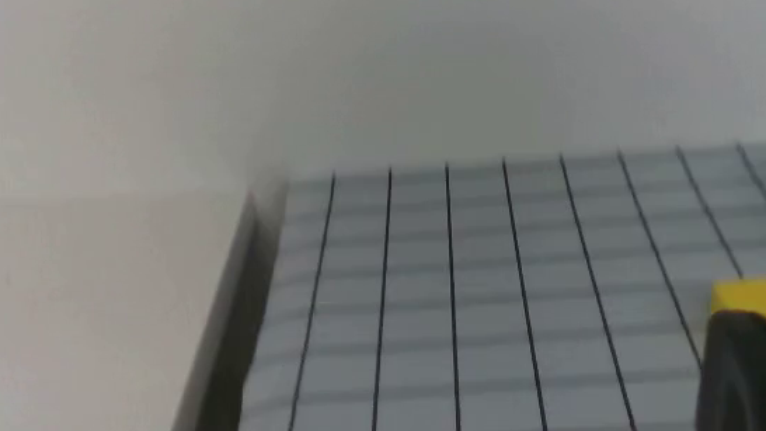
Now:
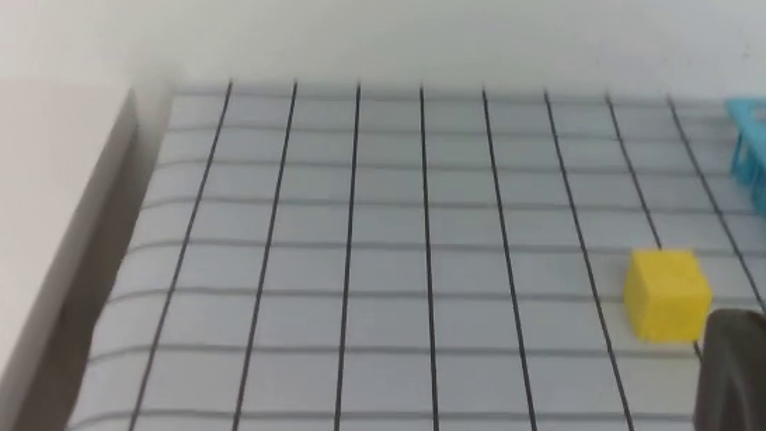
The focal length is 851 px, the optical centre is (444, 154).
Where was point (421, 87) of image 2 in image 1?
[503, 160]
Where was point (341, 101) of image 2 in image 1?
[433, 181]
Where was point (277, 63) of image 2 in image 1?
[371, 159]
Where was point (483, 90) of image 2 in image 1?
[560, 156]
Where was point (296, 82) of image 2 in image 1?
[391, 168]
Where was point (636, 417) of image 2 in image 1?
hidden
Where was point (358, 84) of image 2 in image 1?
[446, 164]
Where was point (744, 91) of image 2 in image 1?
out of view
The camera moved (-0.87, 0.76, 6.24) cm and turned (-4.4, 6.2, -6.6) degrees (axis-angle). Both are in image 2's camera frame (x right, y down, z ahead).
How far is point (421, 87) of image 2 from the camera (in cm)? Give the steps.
In image 1: (503, 160)
Lens distortion: small
With the camera's turn undone = (503, 160) rotated by (4.4, -6.2, 6.6) degrees = (414, 96)
Shift in y = 96 - 87 = 9 px, too small to triangulate
Estimated depth: about 73.8 cm
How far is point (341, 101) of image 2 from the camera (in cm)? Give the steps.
In image 1: (433, 181)
Lens distortion: small
With the camera's turn undone = (433, 181) rotated by (4.4, -6.2, 6.6) degrees = (341, 109)
Shift in y = 109 - 101 = 8 px, too small to triangulate
Estimated depth: about 71.4 cm
